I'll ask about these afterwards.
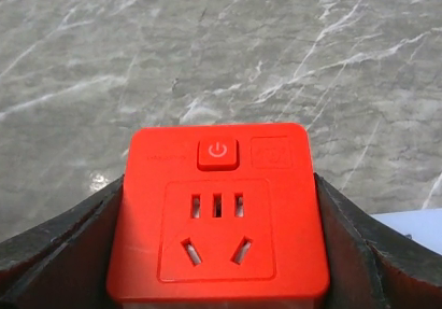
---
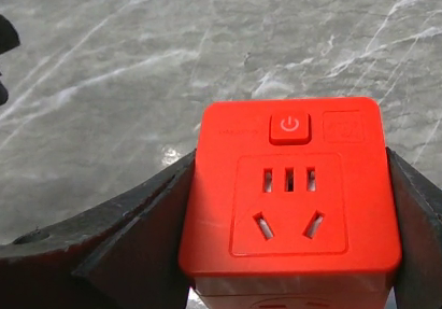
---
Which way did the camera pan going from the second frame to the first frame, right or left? right
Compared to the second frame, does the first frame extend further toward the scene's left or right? right
